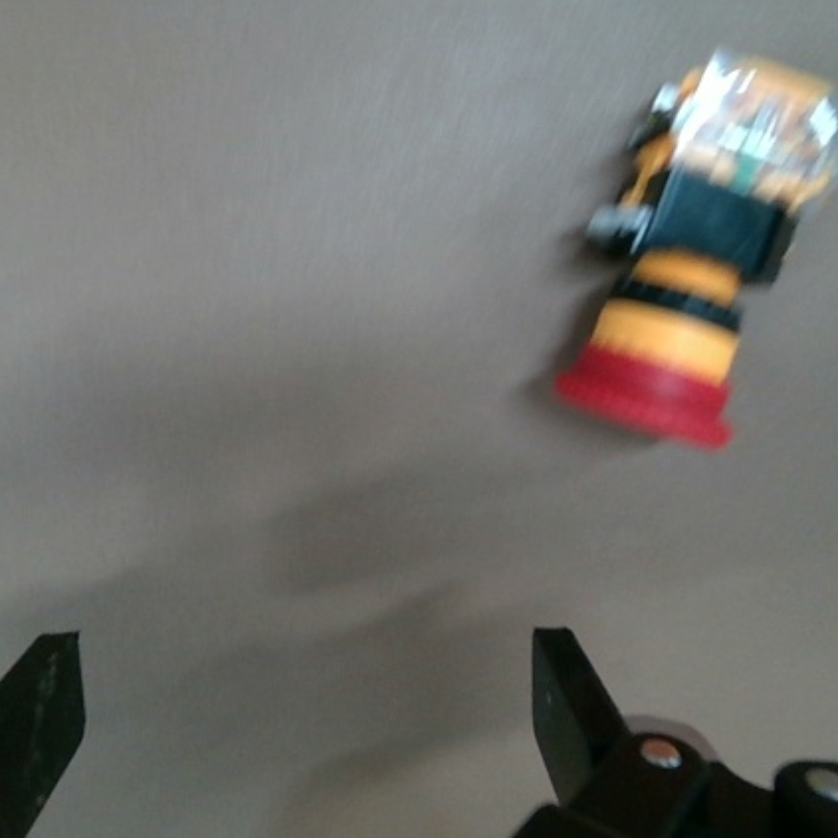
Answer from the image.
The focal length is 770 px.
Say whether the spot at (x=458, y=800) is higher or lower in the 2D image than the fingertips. lower
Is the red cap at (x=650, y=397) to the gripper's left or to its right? right
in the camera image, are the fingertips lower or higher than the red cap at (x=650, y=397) lower
